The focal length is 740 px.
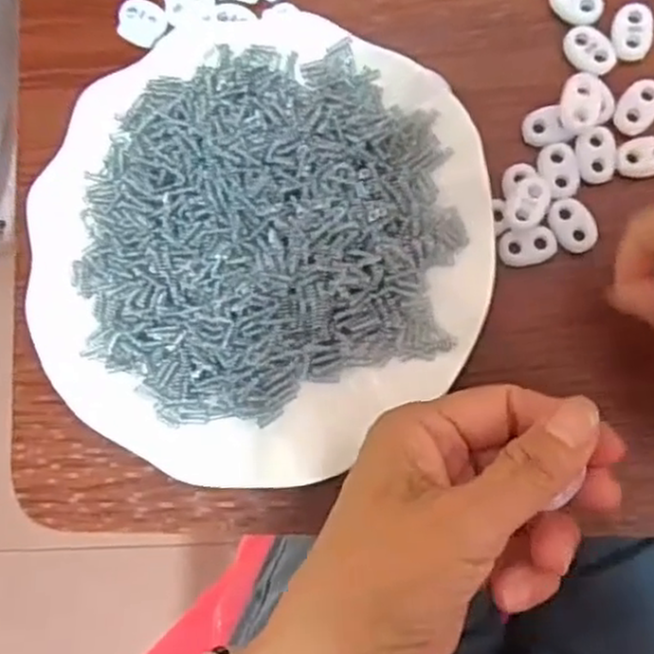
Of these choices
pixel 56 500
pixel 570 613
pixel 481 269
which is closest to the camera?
pixel 481 269

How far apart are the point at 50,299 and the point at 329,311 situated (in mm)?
116

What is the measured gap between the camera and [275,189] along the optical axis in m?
0.299

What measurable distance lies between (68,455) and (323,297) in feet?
0.449

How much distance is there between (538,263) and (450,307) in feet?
0.146

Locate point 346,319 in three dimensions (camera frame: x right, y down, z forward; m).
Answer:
(0.008, -0.003, 0.293)

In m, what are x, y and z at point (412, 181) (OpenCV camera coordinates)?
(0.034, -0.057, 0.290)

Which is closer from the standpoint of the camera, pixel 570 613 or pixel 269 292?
pixel 269 292

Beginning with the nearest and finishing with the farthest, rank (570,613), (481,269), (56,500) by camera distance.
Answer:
(481,269) < (56,500) < (570,613)

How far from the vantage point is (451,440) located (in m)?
0.249

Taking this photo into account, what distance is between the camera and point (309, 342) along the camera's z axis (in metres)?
0.298

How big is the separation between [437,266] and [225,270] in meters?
0.087

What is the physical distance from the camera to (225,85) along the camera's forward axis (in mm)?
299

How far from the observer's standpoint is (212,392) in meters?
0.299

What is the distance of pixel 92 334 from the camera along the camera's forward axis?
0.304m

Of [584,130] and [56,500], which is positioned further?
[56,500]

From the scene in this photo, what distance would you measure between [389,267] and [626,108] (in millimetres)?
116

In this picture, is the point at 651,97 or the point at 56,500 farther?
the point at 56,500

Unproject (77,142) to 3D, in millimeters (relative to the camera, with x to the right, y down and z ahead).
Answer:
(-105, -78, 310)

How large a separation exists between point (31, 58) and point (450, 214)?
21.6cm

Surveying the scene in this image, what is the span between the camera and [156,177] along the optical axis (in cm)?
30.4

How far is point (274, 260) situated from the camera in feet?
0.978

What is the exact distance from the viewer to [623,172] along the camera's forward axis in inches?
11.60
